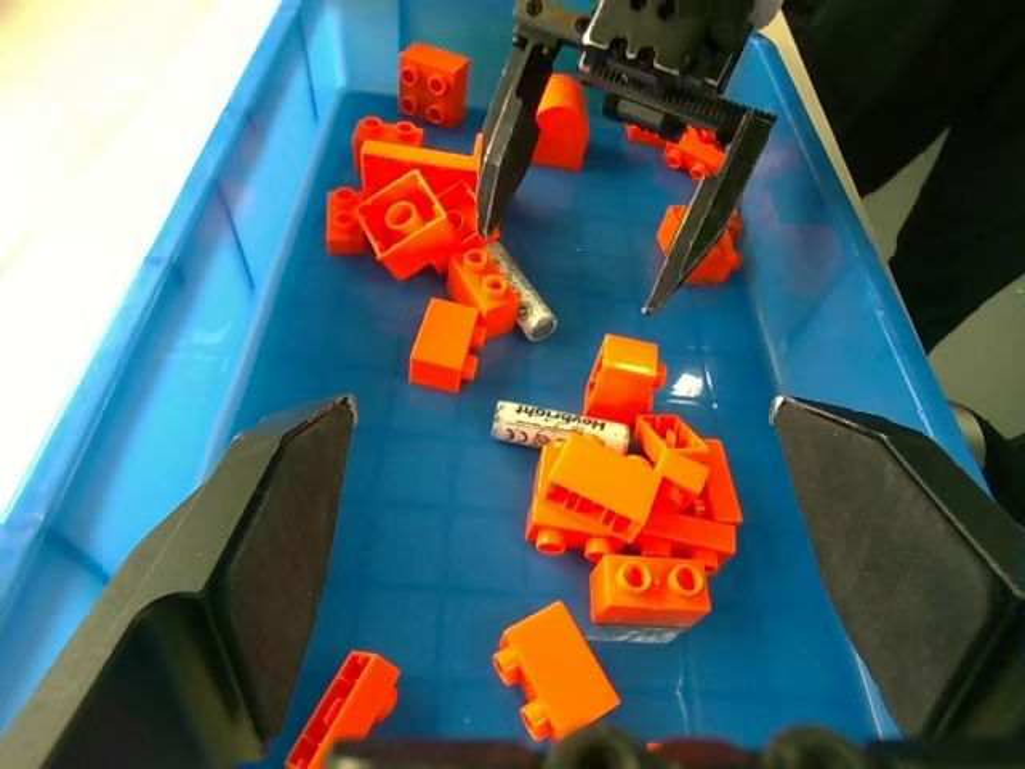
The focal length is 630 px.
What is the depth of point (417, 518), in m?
0.195
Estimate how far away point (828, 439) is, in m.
0.090
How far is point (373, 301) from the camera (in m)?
0.241
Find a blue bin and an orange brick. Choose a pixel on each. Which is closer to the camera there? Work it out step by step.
Blue bin: at (241, 327), depth ≈ 21.4 cm
Orange brick: at (542, 656), depth ≈ 16.3 cm
Comparison: 16.3 < 21.4
Closer: orange brick
